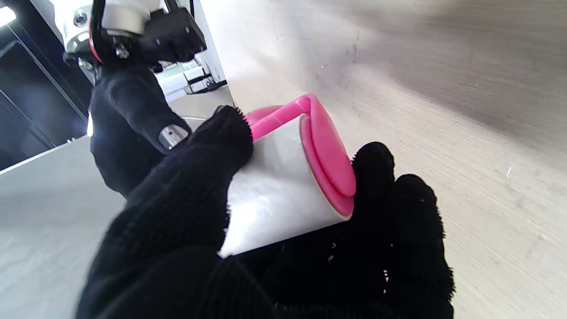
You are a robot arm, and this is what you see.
Distance (the pink lint roller at column 319, row 145, point column 142, row 77): 6.4 in
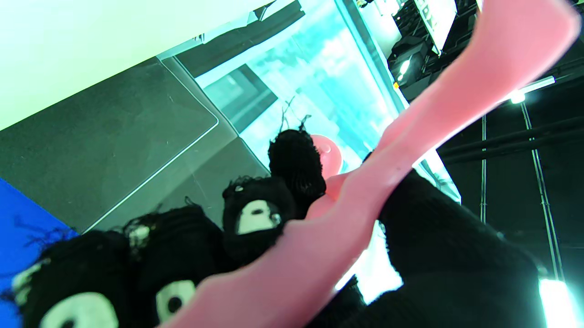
Distance (point column 180, row 189, point column 257, row 50): 17.5 in
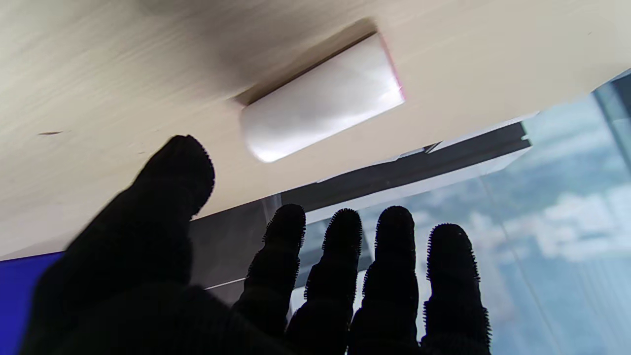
Distance (the refill roll at column 323, row 101, point column 410, row 21): 2.7 in
